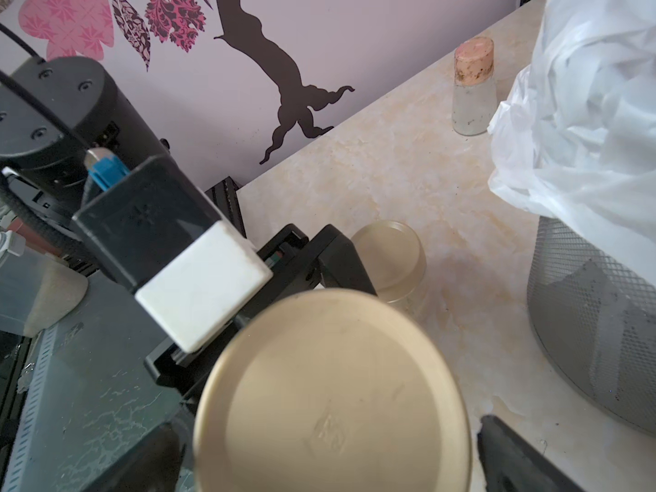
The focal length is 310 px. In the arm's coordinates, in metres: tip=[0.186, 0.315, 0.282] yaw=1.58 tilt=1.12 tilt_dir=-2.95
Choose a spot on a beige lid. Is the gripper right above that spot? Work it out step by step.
Beige lid: at (332, 437)
Where the gripper would land: (330, 438)
Error right in the image: about 0.003 m
Error up in the image: about -0.001 m
Image right, in the arm's axes = (cos(yaw), sin(yaw)) = (cos(1.58), sin(1.58)) = (-0.009, 1.000)
Image up, in the arm's axes = (-sin(yaw), cos(yaw)) = (-1.000, -0.009)
Move = error right * image right + error up * image up = 0.003 * (-0.009, 1.000) + (-0.001) * (-1.000, -0.009) = (0.001, 0.003) m
Target = tip + move = (0.186, 0.315) + (0.001, 0.003) = (0.187, 0.318) m
Distance to move = sqrt(0.001^2 + 0.003^2) = 0.003 m
Lined up (within 0.02 m)? 0.003 < 0.02, so yes
